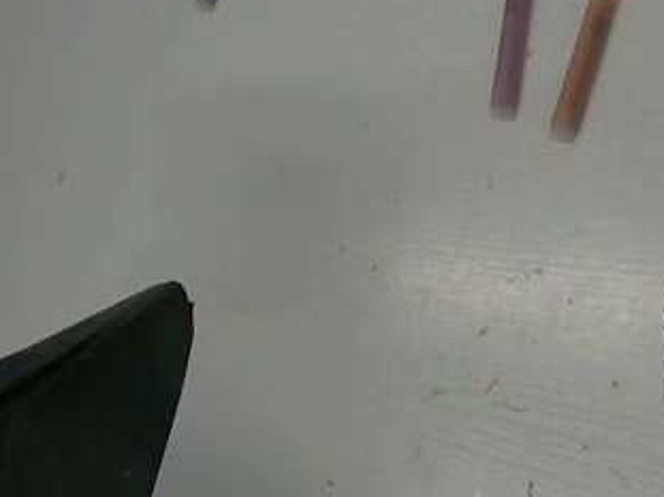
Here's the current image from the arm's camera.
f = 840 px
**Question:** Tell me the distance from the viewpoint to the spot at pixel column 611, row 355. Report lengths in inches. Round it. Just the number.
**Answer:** 15

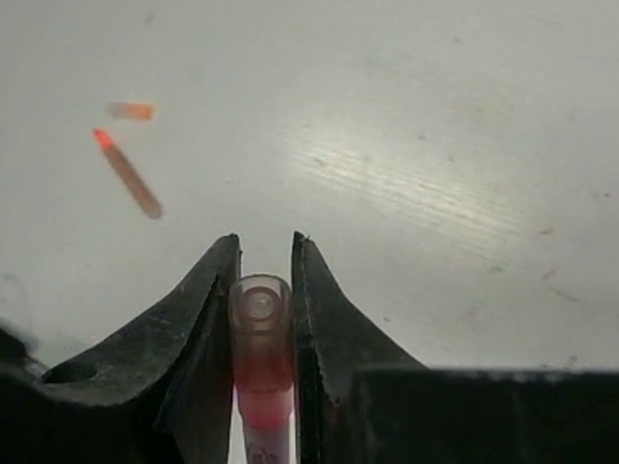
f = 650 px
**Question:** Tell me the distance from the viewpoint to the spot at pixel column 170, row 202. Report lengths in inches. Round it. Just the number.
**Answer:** 21

